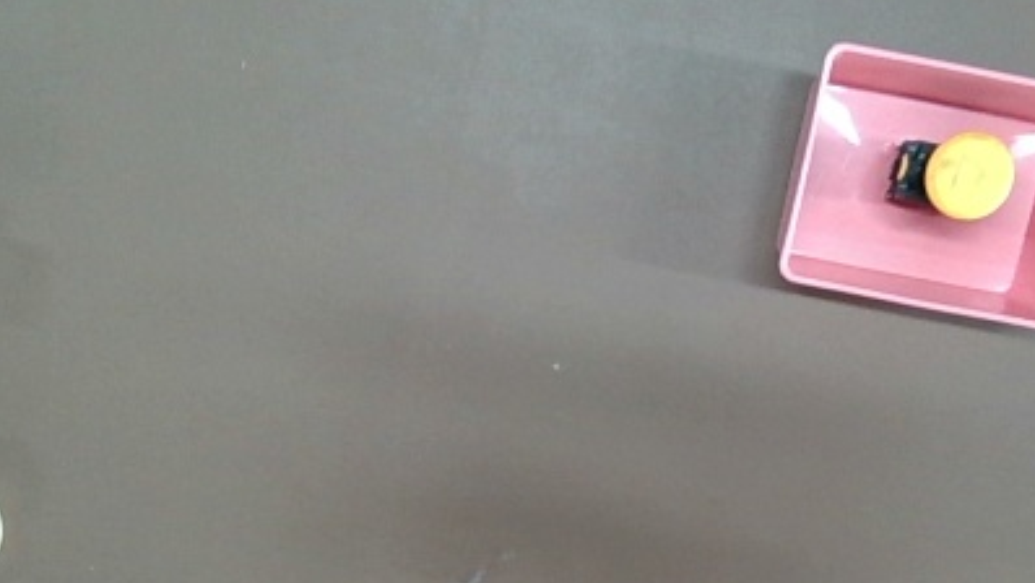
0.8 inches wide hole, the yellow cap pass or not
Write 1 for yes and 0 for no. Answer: 0
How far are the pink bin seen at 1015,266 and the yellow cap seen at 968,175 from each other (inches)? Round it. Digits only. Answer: 4
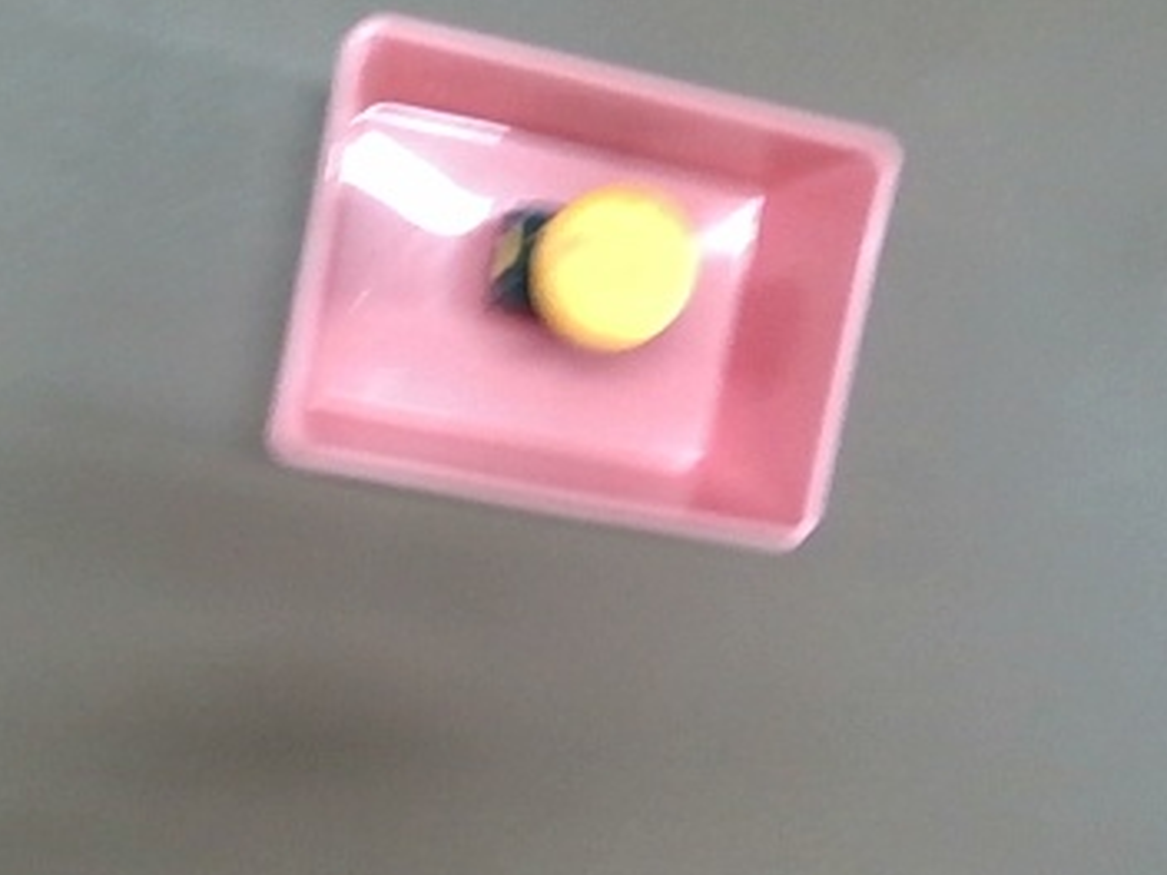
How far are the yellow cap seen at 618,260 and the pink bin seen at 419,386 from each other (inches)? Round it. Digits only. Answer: 4
